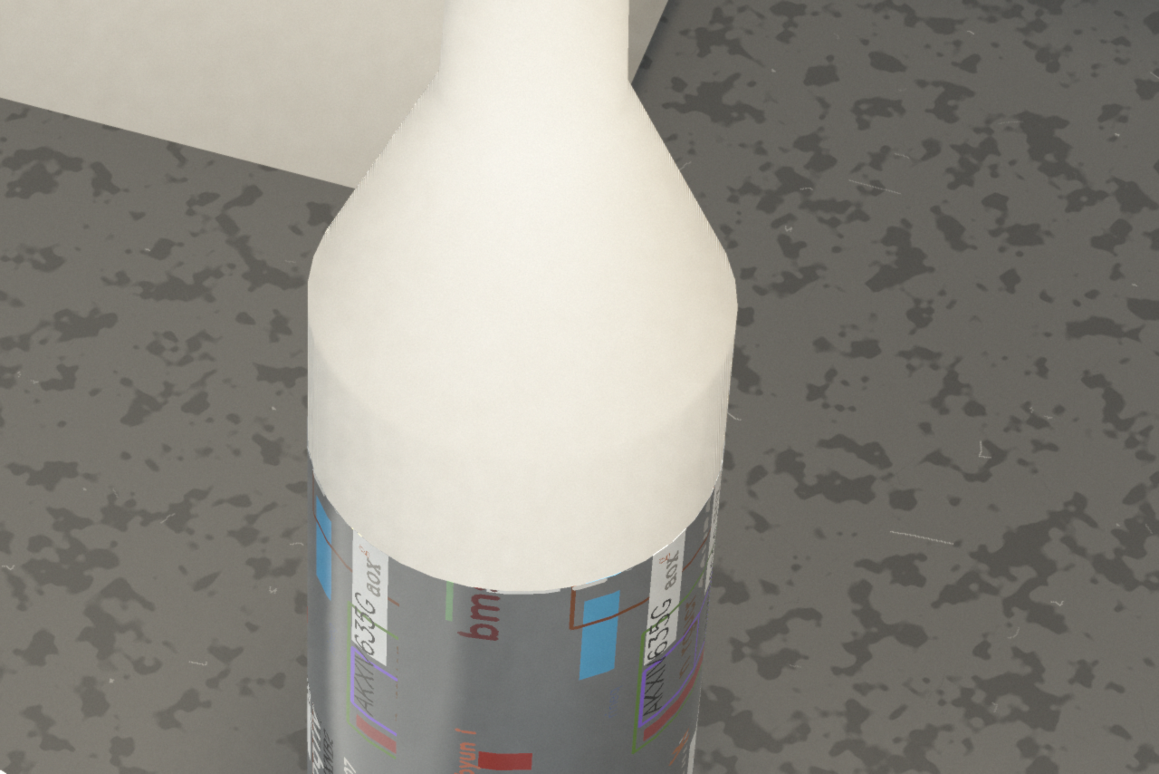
Query: Can you tell how far the point at (104, 761) is from the camera? Tell me briefly.
Result: Around 1.004 m.
Query: What's the distance between the point at (104, 761) and the point at (52, 82)? Tell me briefly.
Result: Close to 0.194 m.
Query: The point at (575, 372): more than 0.3 m from the lens or not? Return a boolean.
Result: true
Query: The point at (155, 120) — depth? Answer in a sentence.
Result: The camera is 1.123 m from the point at (155, 120).
Query: How much distance separates the camera from the point at (132, 755)? Answer in a sentence.
Result: It's about 1.005 m away.
Query: farther from camera: the point at (52, 82) than the point at (597, 275)? Return a boolean.
Result: true
Query: Quick one: depth of the point at (527, 531)? Answer in a sentence.
Result: It's roughly 0.833 m from the lens.
